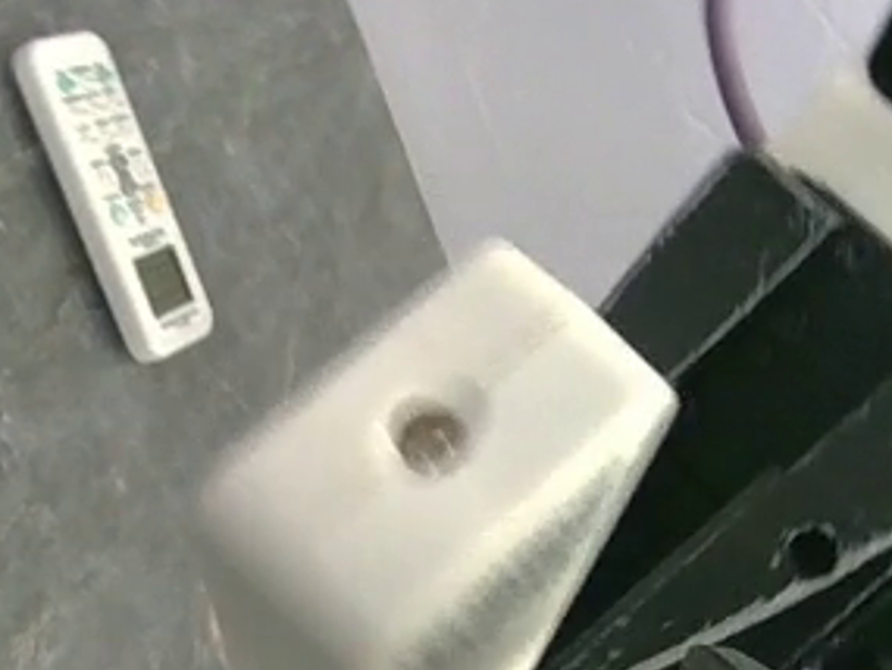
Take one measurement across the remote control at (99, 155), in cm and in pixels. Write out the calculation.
Actual size ~ 13.2 cm
Edges: (50, 36), (180, 352)
Size in the image = sqrt((180 - 50)**2 + (352 - 36)**2) = 342 px
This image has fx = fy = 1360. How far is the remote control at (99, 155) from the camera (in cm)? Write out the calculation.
Depth = focal length * actual size / size in the image = 1360 * 13.2 / 342 = 52.5 cm
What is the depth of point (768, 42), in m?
0.728
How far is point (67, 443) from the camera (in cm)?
51.9
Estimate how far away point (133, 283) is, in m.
0.539
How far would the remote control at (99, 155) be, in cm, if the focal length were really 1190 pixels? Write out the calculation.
Depth = focal length * actual size / size in the image = 1190 * 13.2 / 342 = 45.9 cm
